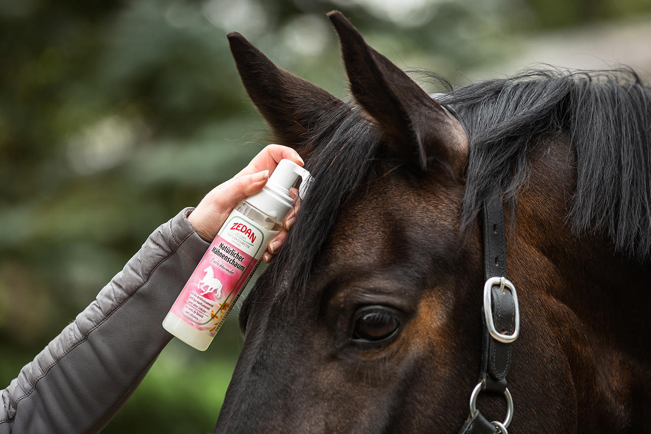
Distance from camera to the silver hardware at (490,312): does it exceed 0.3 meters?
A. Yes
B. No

A

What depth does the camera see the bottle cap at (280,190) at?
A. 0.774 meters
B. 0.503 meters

A

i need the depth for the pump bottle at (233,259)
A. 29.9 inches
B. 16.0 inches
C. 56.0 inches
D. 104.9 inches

A

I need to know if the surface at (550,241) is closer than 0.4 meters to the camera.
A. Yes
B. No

B

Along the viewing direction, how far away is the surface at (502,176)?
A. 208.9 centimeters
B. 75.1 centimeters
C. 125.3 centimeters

B

